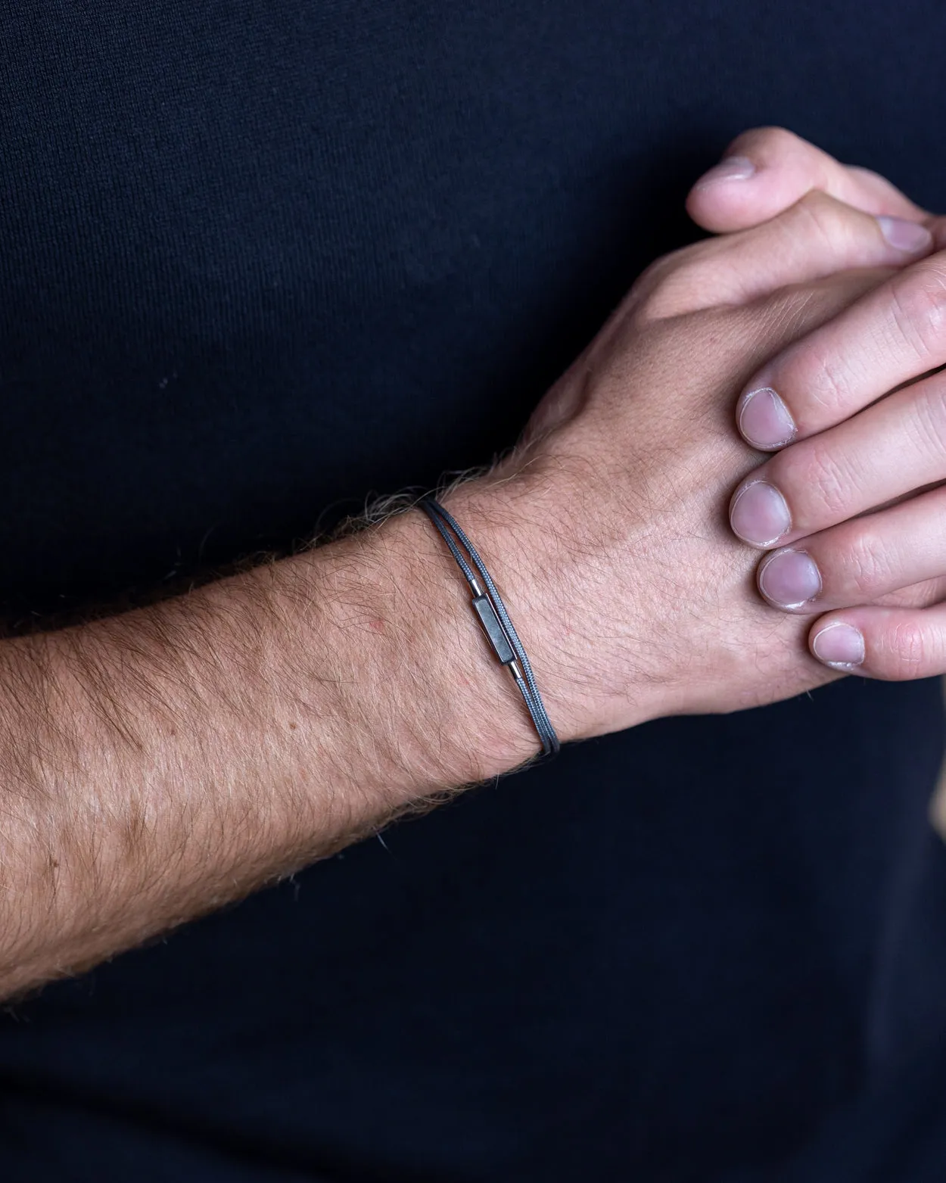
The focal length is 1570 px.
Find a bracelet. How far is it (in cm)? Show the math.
Location: (493, 620)
Edges: (432, 497), (557, 750)
Span in the image = √((557 − 432)² + (750 − 497)²) = 282 px
Real span ≈ 6.3 cm
Distance from the camera = focal length × real span / span in the image = 1570 × 6.3 / 282 = 35.1 cm
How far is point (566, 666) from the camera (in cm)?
35.8
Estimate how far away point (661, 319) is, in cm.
37.2
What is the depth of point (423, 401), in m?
0.40
